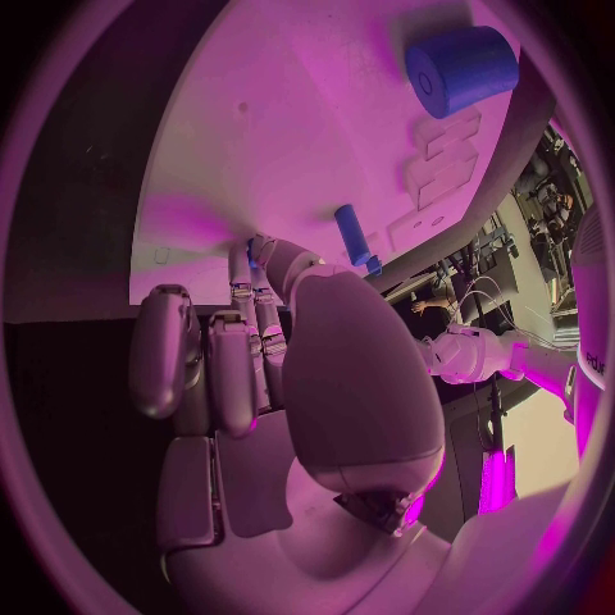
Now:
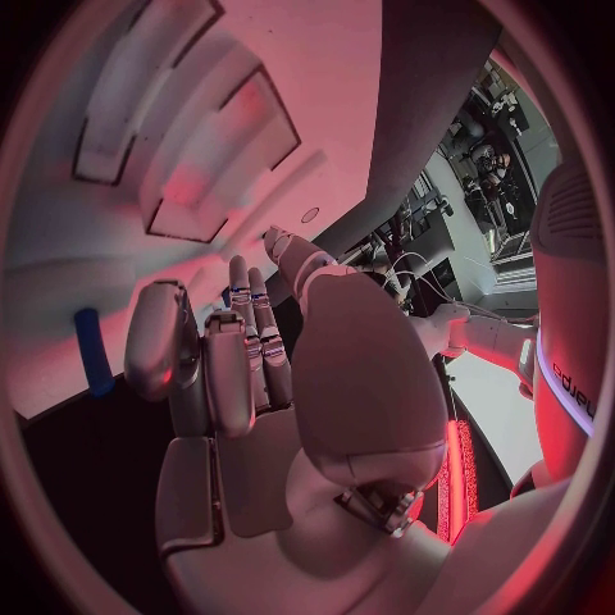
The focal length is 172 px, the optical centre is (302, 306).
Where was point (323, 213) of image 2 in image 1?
[440, 222]
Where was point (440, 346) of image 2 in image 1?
[501, 364]
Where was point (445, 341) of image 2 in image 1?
[506, 361]
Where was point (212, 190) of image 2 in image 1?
[439, 184]
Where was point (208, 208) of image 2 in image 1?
[432, 191]
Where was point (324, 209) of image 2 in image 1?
[442, 219]
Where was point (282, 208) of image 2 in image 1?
[433, 208]
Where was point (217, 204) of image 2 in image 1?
[434, 191]
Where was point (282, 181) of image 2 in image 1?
[440, 192]
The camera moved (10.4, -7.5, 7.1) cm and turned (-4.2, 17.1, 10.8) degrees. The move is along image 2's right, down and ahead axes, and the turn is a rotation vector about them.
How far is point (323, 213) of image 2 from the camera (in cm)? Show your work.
Match in image 1: (440, 222)
Lens distortion: too large to triangulate
Depth ≈ 18.9 cm
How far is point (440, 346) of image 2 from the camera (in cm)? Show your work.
Match in image 1: (501, 364)
Lens distortion: too large to triangulate
Depth ≈ 34.2 cm
